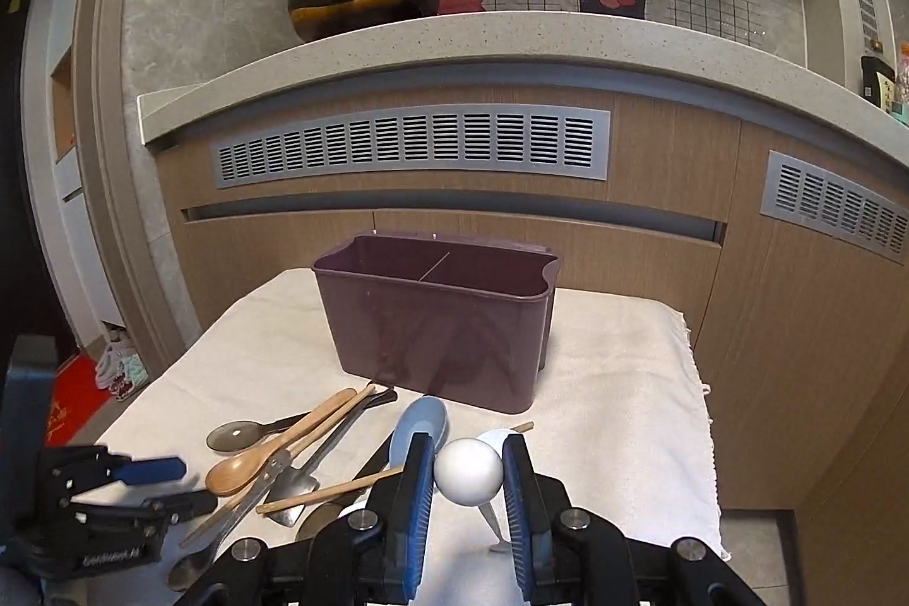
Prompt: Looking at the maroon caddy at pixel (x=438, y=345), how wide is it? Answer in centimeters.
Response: 12.9

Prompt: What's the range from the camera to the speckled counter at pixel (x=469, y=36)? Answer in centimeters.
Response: 30.4

